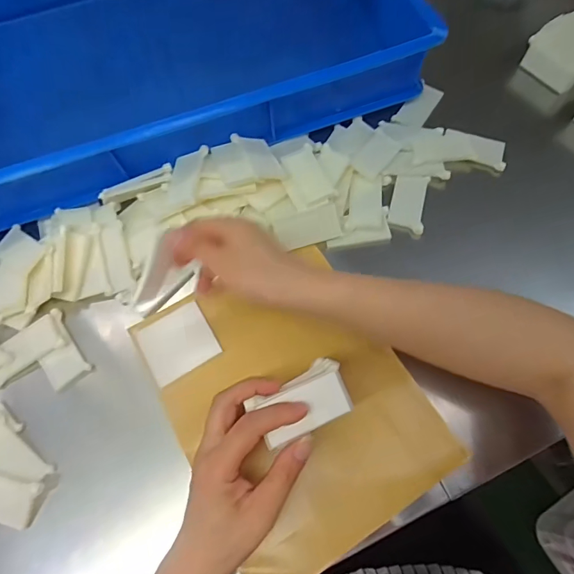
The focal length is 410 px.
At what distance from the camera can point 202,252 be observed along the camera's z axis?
34.3 cm

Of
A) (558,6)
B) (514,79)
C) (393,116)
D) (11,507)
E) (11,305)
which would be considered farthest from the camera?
(558,6)

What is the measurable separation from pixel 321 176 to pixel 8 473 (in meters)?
0.401

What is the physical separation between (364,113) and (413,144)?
0.244 feet

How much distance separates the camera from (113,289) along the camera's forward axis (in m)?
0.428

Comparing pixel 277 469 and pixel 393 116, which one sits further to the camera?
pixel 393 116

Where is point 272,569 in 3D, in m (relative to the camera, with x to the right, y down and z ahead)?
(-0.011, 0.226, 0.341)

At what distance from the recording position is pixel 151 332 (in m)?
0.407

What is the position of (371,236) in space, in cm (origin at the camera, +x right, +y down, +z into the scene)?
(9.2, -5.6, 44.0)

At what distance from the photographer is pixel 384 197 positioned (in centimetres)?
45.9

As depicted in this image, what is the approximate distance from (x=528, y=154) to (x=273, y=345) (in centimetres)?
48.5

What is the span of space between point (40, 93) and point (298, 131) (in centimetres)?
35.4

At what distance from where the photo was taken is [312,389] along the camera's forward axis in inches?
12.65

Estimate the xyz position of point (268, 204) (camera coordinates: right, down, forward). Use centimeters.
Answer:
(-2.0, -9.1, 43.8)

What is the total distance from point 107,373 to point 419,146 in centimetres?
46.8

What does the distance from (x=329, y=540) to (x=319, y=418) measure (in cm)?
11.7

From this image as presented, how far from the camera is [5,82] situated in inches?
20.94

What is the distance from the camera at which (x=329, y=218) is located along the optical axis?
0.428 meters

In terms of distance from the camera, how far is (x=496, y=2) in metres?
0.591

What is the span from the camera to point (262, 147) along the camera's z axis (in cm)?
46.0

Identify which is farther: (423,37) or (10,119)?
(10,119)

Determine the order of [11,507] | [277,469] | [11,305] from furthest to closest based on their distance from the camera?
[11,305]
[11,507]
[277,469]
